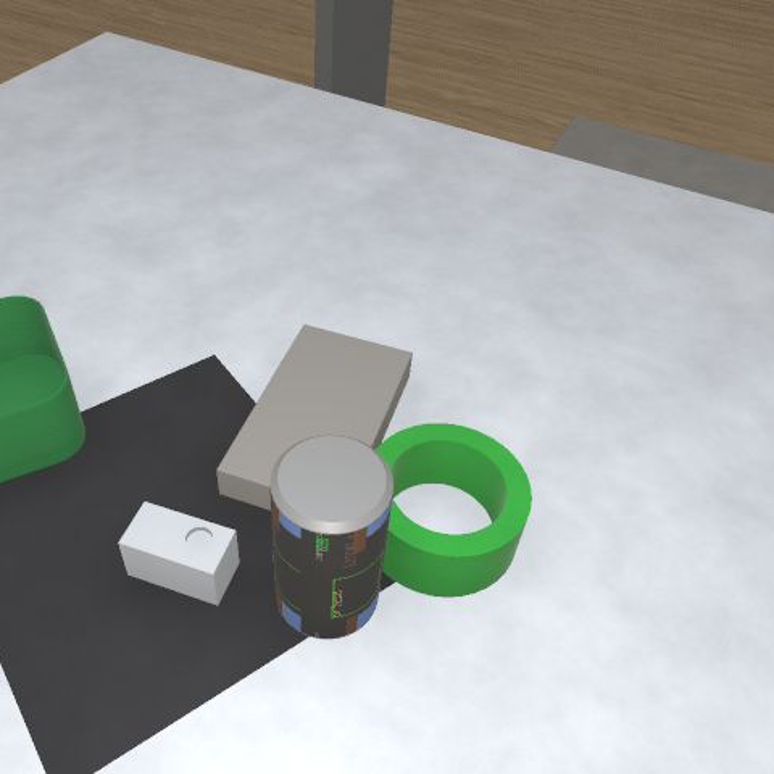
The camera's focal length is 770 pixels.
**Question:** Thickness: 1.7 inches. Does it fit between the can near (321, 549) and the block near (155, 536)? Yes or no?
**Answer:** No

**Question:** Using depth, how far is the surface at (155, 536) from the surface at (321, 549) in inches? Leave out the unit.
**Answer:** 5.2

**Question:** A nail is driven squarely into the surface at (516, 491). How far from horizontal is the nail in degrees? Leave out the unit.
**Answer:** 90

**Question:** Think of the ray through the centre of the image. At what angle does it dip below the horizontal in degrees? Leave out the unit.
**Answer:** 45

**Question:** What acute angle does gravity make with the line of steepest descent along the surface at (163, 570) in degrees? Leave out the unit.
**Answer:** 0

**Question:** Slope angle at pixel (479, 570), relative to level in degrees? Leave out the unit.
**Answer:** 90

